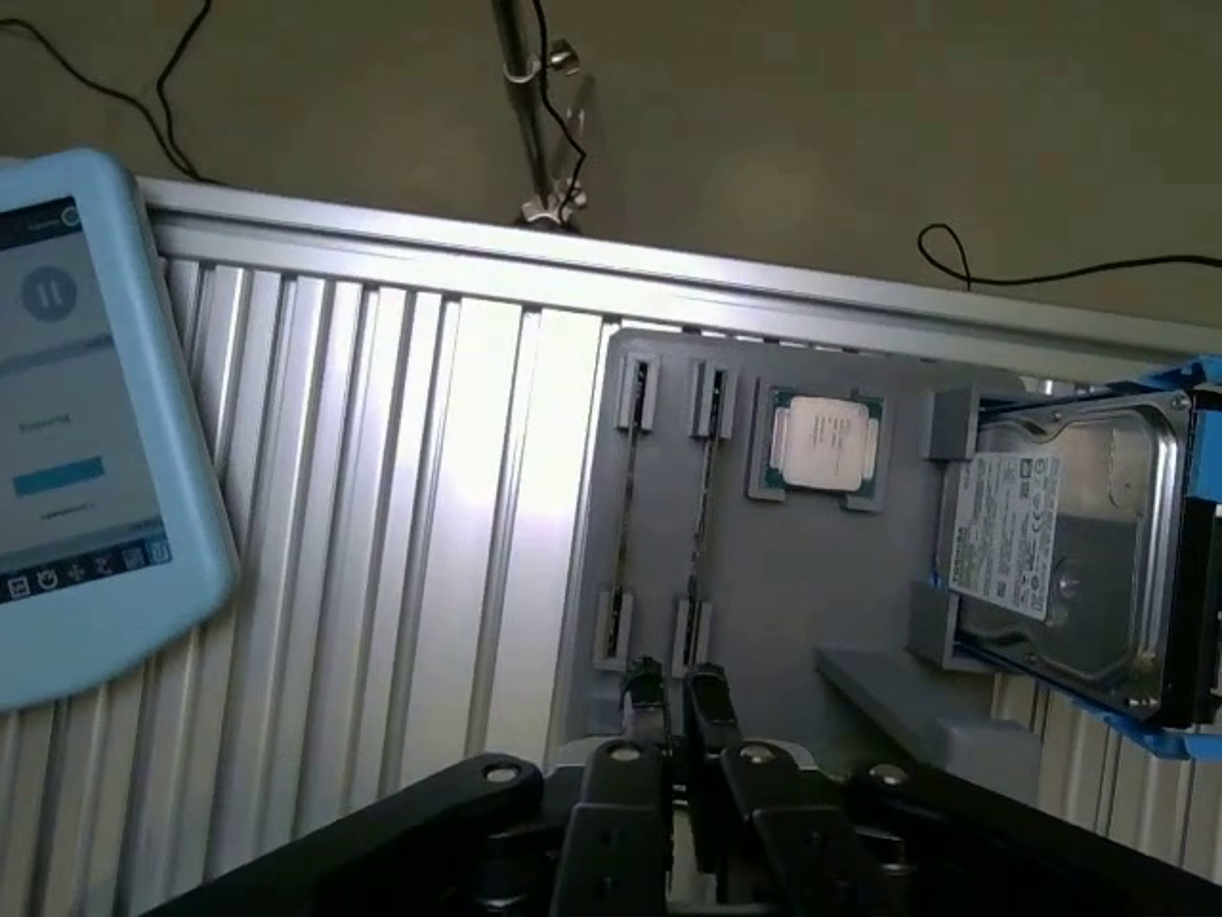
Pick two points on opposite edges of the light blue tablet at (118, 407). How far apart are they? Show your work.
Physical size ≈ 21.9 cm
Endpoints: (118, 165), (118, 675)
Size in the image = 675 − 165 = 510 px
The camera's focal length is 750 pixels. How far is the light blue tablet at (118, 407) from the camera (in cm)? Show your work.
Distance = focal length × physical size ÷ size in the image = 750 × 21.9 ÷ 510 = 32.2 cm
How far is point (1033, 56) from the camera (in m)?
1.223
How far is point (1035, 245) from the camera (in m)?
1.212
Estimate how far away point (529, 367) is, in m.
0.368
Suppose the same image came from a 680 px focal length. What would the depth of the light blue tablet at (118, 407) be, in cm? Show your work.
Distance = focal length × physical size ÷ size in the image = 680 × 21.9 ÷ 510 = 29.2 cm
